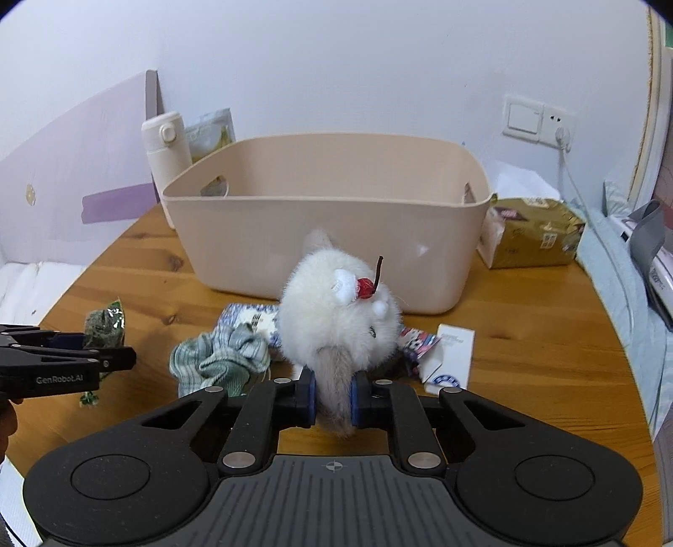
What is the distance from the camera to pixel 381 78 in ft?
1.66

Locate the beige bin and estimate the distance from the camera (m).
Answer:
(328, 210), 0.209 m

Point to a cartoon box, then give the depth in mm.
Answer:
(414, 341), 218 mm

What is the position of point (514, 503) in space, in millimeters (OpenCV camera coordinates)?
(32, 37, 40)

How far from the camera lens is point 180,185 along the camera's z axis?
11.24 inches

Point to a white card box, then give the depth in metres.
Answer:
(450, 353), 0.229 metres

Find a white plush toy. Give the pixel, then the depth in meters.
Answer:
[336,311], 0.123 meters

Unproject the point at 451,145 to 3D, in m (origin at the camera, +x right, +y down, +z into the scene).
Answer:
(0.140, -0.177, 0.321)

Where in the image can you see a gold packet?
[534,235]

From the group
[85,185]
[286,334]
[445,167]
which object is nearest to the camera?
[286,334]

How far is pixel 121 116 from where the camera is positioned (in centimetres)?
56.3

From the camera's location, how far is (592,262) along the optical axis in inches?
12.53

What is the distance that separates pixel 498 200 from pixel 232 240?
283 millimetres

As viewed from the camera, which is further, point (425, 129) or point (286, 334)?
point (425, 129)

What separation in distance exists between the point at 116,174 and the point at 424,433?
2.970 ft

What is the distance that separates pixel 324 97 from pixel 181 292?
0.48 m

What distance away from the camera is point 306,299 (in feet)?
0.42

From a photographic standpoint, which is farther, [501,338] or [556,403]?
[501,338]

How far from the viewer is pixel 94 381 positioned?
0.15 m

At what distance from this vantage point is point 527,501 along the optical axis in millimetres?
39

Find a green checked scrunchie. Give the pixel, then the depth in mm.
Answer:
(219, 358), 192 mm

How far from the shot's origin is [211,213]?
9.20 inches
